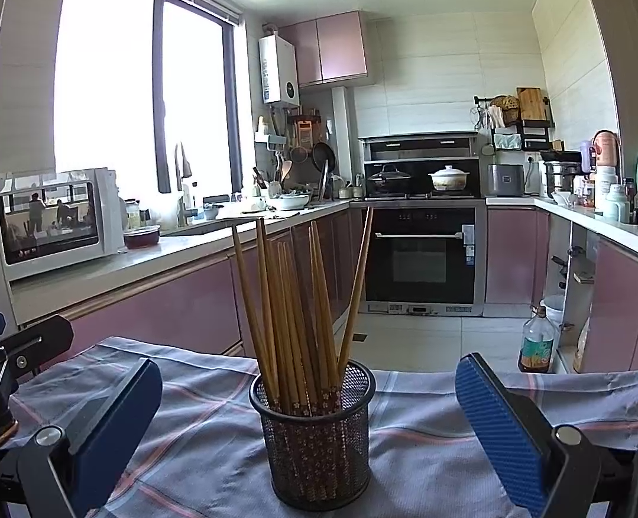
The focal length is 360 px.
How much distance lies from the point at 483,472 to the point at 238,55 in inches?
106.60

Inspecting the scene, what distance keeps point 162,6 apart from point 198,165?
40.84 inches

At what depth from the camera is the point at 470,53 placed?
237.3cm

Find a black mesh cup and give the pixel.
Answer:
(314,440)

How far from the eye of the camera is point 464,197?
2.212 m

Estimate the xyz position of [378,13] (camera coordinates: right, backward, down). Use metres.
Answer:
(0.497, -2.414, -1.969)

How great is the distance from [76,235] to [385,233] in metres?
1.945

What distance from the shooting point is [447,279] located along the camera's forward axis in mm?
2328

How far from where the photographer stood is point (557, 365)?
1.447 metres

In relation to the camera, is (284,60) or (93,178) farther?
(284,60)

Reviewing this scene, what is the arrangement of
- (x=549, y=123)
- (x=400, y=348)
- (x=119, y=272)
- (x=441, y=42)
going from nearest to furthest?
(x=119, y=272), (x=400, y=348), (x=549, y=123), (x=441, y=42)

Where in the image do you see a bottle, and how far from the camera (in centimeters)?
[536,342], 147.7 centimeters

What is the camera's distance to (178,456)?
0.946ft

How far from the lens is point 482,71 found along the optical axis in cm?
237.4

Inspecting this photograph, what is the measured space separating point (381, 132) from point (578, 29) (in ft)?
5.817

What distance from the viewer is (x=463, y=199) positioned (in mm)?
2159

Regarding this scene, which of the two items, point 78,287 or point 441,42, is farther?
point 441,42

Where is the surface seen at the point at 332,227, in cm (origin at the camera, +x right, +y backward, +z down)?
(8.3, -221.1, -18.9)

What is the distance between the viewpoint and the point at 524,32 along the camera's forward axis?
2.148 m
